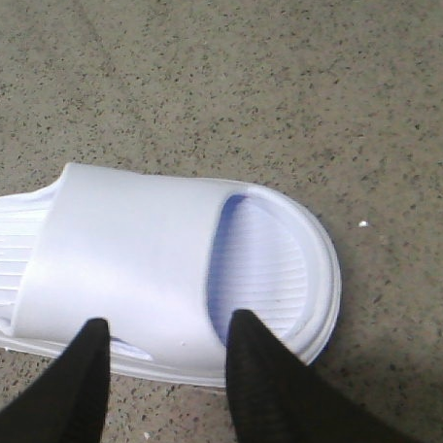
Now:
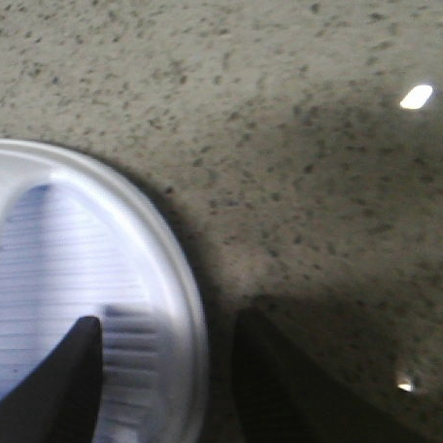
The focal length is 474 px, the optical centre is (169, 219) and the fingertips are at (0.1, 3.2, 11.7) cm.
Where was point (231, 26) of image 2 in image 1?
[364, 133]
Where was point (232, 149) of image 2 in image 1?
[363, 194]
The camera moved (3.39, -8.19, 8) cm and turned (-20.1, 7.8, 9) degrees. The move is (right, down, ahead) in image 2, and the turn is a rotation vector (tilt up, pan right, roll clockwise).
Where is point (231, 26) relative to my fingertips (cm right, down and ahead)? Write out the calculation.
In image 1: (364, 133)
Lens distortion: small
Corrected for the turn = (364, 133) rotated by (20.1, -7.8, -9) degrees = (283, -79)
Disparity in y = -79 - 26 = -105 px
Pixels from centre = -79 - 219 = -298 px
Depth = (focal length × move down - pixels from centre × move ahead) / disparity = (474 × (-8.19) - (-298) × 8) / (-105) = (-3882.06 - (-2384)) / (-105) = -1498.06 / (-105) = 14.3 cm
Right of the camera = (x - centre x) × depth / focal length = (231 - 169) × 14.3 / 474 = 1.9 cm
Down from the camera = (y - centre y) × depth / focal length = (26 - 219) × 14.3 / 474 = -5.8 cm
Offset = (right, down, depth) - fingertips = (1.9, -5.8, 14.3) - (0.1, 3.2, 11.7) = (1.8, -9.0, 2.6) cm
Between the fingers? no
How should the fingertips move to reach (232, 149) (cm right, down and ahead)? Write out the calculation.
In image 1: (363, 194)
Lens distortion: small
Corrected for the turn = (363, 194) rotated by (20.1, -7.8, -9) degrees = (285, -5)
Disparity in y = -5 - 149 = -154 px
Pixels from centre = -5 - 219 = -224 px
Depth = (focal length × move down - pixels from centre × move ahead) / disparity = (474 × (-8.19) - (-224) × 8) / (-154) = (-3882.06 - (-1792)) / (-154) = -2090.06 / (-154) = 13.6 cm
Right of the camera = (x - centre x) × depth / focal length = (232 - 169) × 13.6 / 474 = 1.8 cm
Down from the camera = (y - centre y) × depth / focal length = (149 - 219) × 13.6 / 474 = -2.0 cm
Offset = (right, down, depth) - fingertips = (1.8, -2.0, 13.6) - (0.1, 3.2, 11.7) = (1.7, -5.2, 1.9) cm
Between the fingers? no
